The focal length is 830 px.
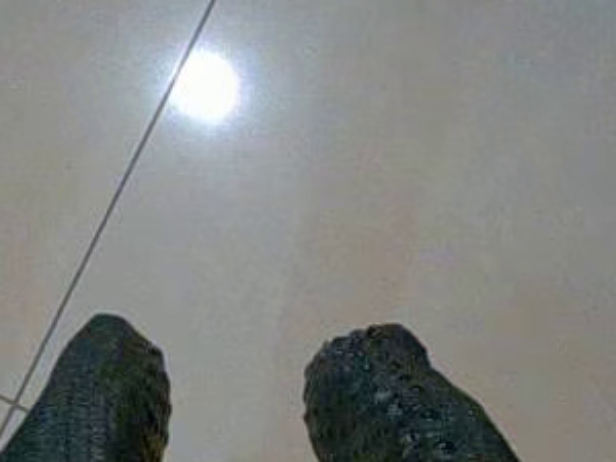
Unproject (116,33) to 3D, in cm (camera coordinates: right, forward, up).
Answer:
(-17.0, 73.2, 17.3)

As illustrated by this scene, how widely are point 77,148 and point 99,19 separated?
12.1cm

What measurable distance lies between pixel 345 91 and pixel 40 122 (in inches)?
10.43

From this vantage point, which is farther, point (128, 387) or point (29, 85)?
point (29, 85)

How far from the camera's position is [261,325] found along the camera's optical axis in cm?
68.0

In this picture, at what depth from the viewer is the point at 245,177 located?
71.1cm

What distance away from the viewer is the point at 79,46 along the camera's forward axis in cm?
72.7

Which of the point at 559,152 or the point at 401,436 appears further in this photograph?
the point at 559,152

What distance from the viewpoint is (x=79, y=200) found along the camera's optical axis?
692mm

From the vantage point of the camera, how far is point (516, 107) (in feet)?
2.434

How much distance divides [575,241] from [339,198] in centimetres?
19.5

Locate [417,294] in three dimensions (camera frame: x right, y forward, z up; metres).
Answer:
(0.087, 0.695, -0.053)

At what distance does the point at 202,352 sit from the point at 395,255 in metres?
0.177

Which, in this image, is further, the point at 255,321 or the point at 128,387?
the point at 255,321

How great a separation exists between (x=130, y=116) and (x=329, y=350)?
643mm

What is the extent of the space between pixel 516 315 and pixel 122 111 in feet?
1.214

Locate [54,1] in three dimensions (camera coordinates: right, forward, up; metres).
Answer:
(-0.227, 0.736, 0.206)

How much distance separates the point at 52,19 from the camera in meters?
0.731

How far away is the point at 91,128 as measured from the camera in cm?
70.9

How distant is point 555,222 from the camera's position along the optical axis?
0.721 m

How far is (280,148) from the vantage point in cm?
71.9
